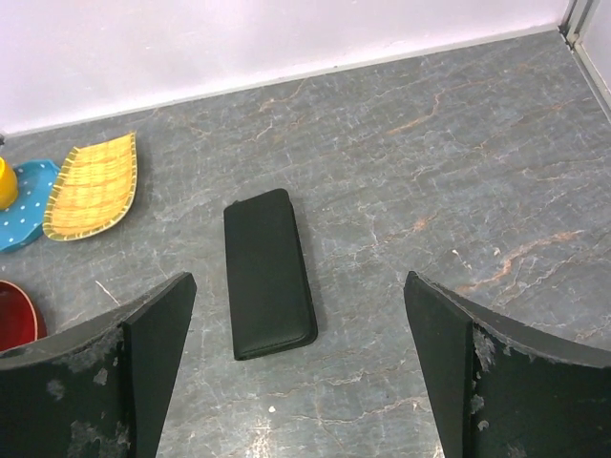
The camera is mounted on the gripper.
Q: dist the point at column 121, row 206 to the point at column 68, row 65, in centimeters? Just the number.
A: 32.1
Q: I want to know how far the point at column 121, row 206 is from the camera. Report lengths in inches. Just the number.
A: 23.7
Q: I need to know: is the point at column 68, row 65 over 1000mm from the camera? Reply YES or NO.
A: NO
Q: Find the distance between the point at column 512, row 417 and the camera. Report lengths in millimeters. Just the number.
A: 75
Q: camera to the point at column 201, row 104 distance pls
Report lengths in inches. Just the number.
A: 28.2
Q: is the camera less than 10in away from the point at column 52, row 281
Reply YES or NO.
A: NO
